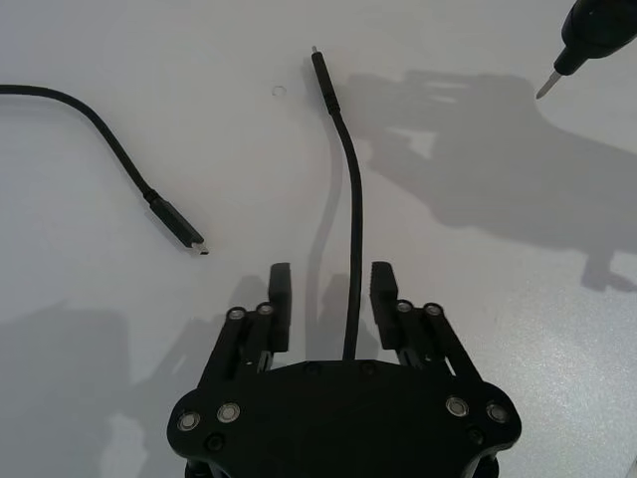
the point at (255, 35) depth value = 232 mm.
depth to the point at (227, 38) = 228 mm.
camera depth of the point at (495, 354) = 182 mm.
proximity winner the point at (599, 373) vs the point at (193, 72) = The point at (599, 373).
